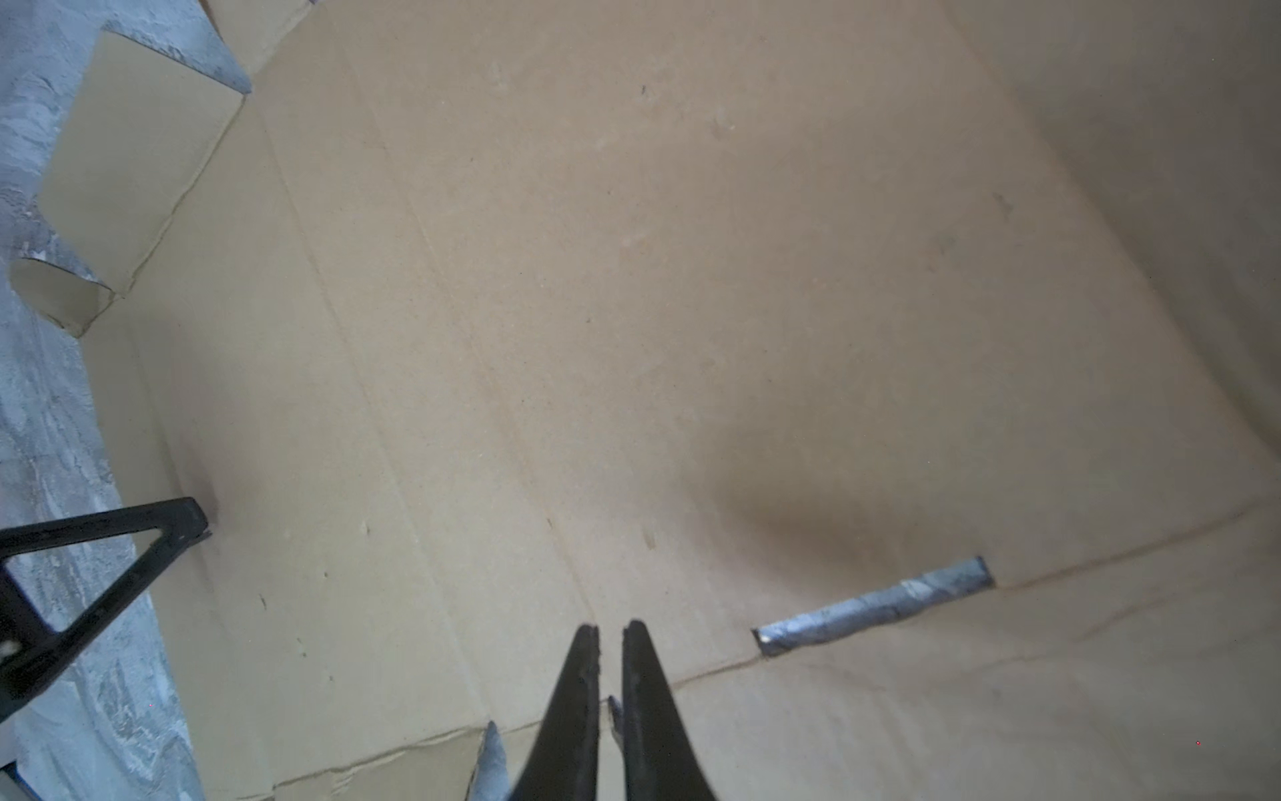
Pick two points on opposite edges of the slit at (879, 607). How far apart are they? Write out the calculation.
Actual size ≈ 5.8 cm
Endpoints: (759, 647), (989, 571)
Apparent size = √((989 − 759)² + (647 − 571)²) = 242 px
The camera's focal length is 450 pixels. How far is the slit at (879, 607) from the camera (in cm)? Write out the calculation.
Depth = focal length × actual size ÷ apparent size = 450 × 5.8 ÷ 242 = 10.8 cm
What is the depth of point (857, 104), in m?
0.111
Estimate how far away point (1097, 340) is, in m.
0.095
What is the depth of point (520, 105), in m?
0.151
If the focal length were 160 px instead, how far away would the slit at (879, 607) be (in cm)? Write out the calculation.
Depth = focal length × actual size ÷ apparent size = 160 × 5.8 ÷ 242 = 3.8 cm
